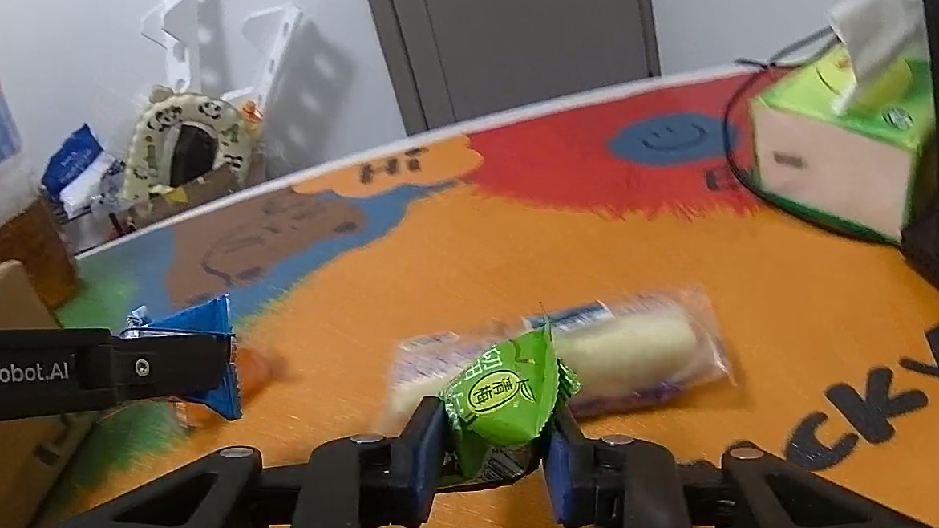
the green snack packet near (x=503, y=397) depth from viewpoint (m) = 0.130
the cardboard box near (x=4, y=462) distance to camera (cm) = 20.3
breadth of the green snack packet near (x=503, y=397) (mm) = 28
